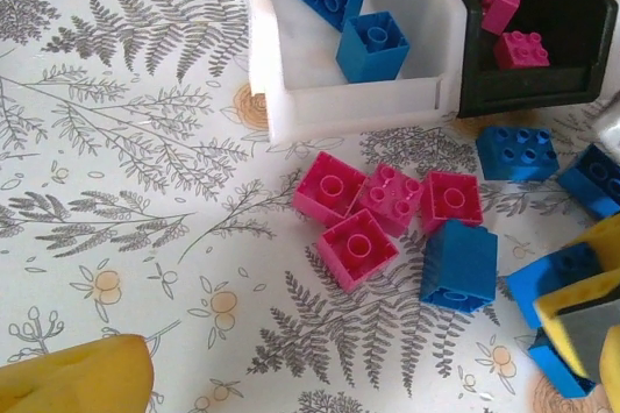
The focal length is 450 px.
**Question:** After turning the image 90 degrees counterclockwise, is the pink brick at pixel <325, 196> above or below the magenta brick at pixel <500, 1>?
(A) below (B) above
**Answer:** (A)

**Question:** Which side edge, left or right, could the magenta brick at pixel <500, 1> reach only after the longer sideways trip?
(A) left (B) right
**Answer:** (A)

